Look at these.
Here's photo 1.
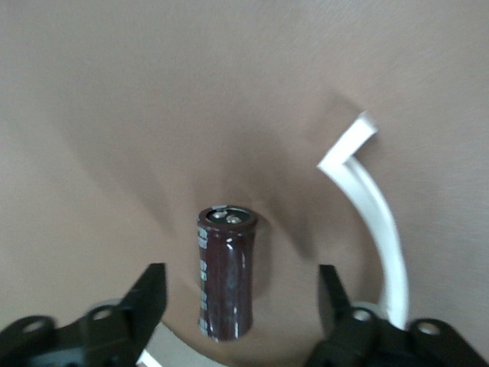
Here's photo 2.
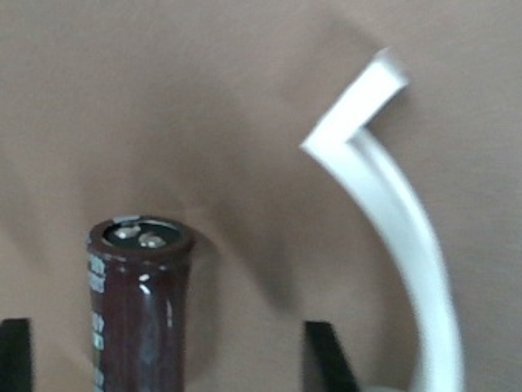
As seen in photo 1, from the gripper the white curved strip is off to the right.
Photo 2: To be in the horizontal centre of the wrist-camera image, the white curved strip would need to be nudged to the left.
